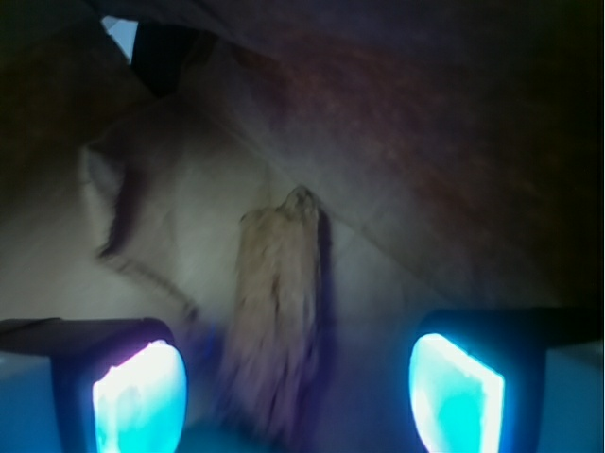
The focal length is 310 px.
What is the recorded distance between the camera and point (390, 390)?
0.084m

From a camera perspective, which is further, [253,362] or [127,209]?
[127,209]

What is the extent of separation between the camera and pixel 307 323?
6.9cm

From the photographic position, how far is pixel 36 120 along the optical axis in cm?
9.3

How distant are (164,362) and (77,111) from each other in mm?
84

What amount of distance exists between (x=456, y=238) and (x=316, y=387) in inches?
2.22

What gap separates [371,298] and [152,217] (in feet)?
0.225

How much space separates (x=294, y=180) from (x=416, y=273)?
0.046m

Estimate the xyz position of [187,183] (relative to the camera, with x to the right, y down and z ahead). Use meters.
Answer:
(-0.031, -0.015, 0.095)

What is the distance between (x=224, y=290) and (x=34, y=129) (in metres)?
0.081

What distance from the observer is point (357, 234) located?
0.315 ft

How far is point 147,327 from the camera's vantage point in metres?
0.065

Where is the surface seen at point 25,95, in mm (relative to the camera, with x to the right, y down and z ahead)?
(-82, -42, 89)

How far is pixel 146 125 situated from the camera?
0.094m

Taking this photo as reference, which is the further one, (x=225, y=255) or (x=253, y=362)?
(x=225, y=255)

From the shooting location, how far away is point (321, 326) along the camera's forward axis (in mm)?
90

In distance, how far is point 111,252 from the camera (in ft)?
0.262

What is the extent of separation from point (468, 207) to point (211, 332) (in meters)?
0.077

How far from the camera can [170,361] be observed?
74 mm

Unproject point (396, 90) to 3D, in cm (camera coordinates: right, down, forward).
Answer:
(2.6, -3.4, 7.4)

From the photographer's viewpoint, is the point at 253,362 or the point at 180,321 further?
the point at 180,321
